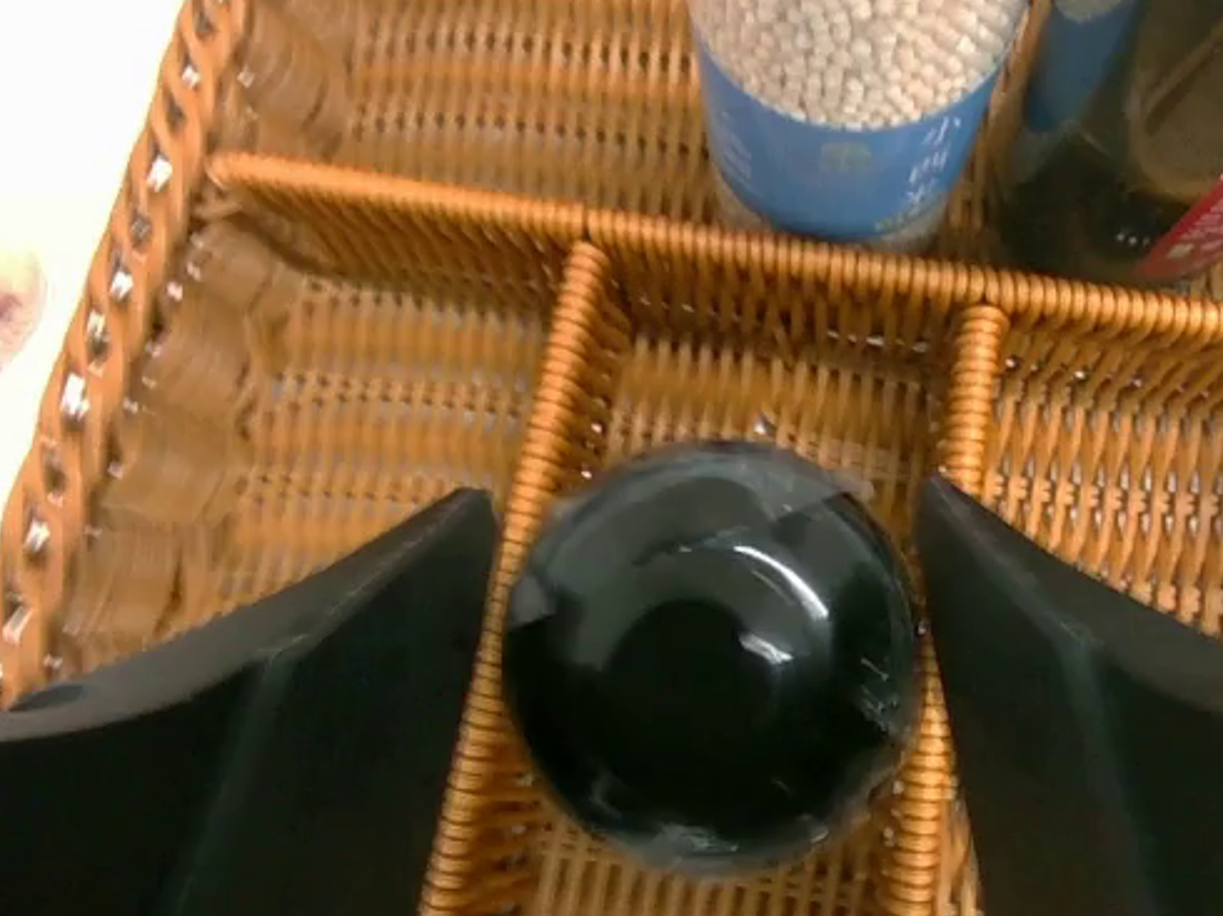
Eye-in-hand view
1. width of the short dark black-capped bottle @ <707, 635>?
4.9 centimeters.
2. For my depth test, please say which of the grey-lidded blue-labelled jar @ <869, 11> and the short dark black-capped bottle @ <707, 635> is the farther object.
The grey-lidded blue-labelled jar.
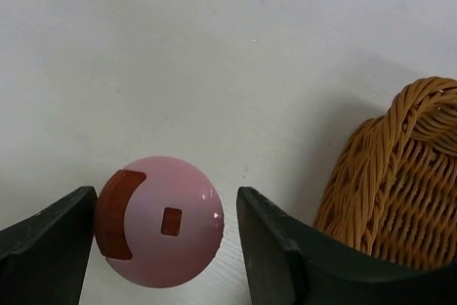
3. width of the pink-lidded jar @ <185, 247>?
4.6 centimeters.
